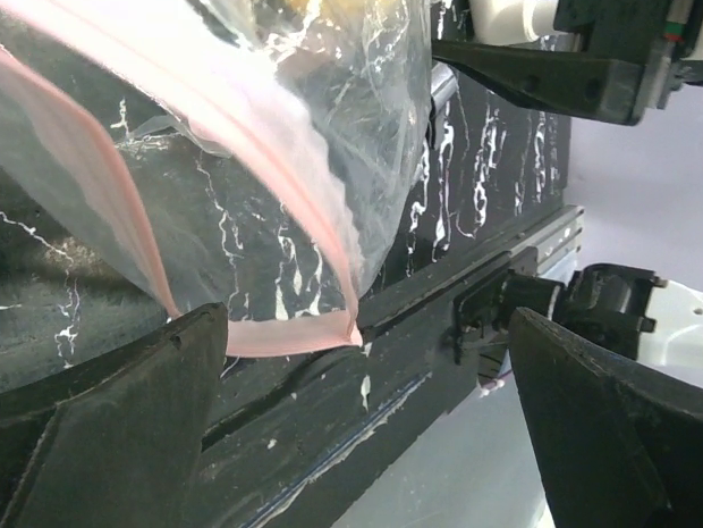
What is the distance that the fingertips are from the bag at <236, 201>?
0.123m.

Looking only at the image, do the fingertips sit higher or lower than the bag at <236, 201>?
Lower.

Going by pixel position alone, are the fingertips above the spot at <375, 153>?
No.

